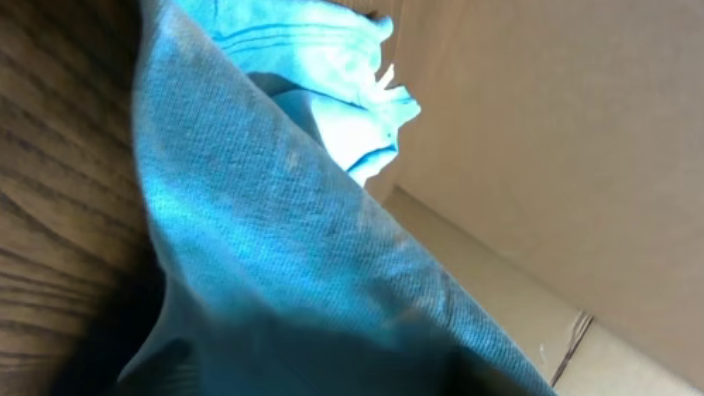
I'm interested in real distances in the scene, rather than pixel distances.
What's the as-the-crow-flies distance from point x=288, y=281 to point x=249, y=255?
0.8 centimeters
What's the as-the-crow-flies distance from point x=55, y=368 to point x=431, y=367?
1) 17.0 centimeters 2) 24.3 centimeters
1
What's the as-the-crow-flies distance from point x=330, y=305 to point x=332, y=52?
1) 17.4 centimeters 2) 30.8 centimeters
1
